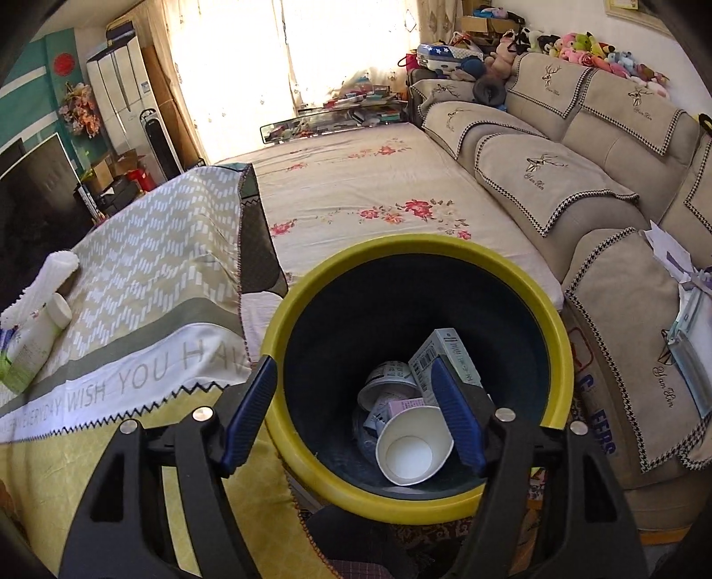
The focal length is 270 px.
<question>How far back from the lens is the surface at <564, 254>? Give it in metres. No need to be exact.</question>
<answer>Looks like 0.69 m.</answer>
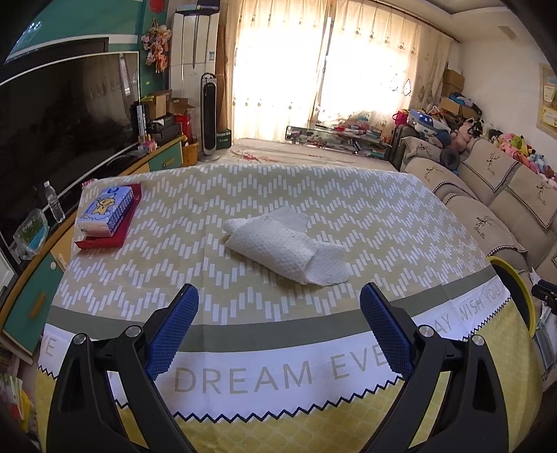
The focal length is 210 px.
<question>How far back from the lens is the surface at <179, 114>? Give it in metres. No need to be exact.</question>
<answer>Looks like 1.83 m.</answer>
